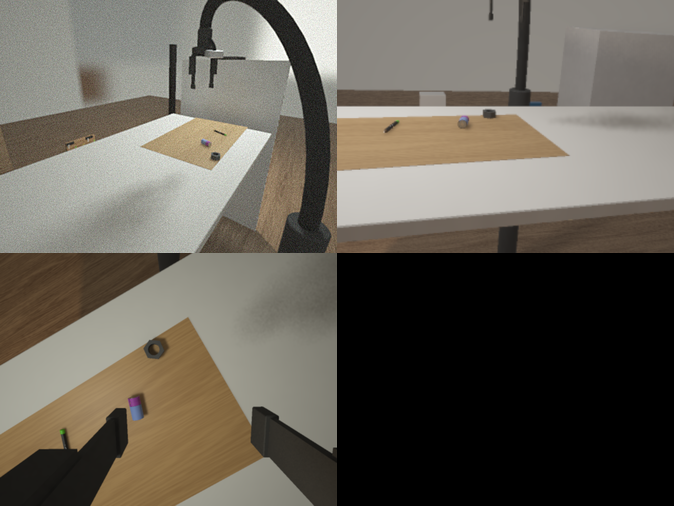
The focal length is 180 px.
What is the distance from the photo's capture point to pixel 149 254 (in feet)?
3.89

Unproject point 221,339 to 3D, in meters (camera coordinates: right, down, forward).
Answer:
(0.117, -0.089, 0.401)

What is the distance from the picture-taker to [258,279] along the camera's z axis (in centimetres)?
38.6

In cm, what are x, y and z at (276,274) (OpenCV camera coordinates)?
(23.0, -22.3, 38.5)

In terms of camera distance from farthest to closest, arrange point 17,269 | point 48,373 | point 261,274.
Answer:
1. point 17,269
2. point 48,373
3. point 261,274

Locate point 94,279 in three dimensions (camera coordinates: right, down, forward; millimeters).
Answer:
(-489, -668, 1208)

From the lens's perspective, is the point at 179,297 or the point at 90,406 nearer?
the point at 179,297

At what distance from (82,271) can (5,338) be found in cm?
70.3

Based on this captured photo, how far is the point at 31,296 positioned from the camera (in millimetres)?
1226

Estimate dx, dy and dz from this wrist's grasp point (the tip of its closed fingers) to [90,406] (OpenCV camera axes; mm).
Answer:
(-194, 32, 302)

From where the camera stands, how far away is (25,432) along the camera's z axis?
429mm

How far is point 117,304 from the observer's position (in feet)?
1.30

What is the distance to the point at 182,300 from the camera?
0.39 m

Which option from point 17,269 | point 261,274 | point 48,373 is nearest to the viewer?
point 261,274

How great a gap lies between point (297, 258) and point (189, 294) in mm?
237

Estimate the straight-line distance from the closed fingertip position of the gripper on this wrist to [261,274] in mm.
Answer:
411

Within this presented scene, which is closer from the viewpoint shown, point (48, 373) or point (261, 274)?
point (261, 274)

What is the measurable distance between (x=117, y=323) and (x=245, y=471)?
45.3cm

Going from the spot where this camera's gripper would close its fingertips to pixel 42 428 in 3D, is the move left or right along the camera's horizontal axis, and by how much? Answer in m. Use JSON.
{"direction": "left", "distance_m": 0.309}

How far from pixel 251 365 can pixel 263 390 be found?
65 millimetres

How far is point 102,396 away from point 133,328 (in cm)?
17.0

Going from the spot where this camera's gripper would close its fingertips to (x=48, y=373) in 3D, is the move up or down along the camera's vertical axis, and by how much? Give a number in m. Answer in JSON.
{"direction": "up", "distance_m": 0.045}

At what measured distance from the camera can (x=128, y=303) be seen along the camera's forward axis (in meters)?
0.40

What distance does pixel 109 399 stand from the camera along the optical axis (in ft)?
1.37

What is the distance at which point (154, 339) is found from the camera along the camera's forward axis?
1.318 feet

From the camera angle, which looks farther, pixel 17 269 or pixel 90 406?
pixel 17 269

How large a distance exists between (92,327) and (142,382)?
6.42 inches
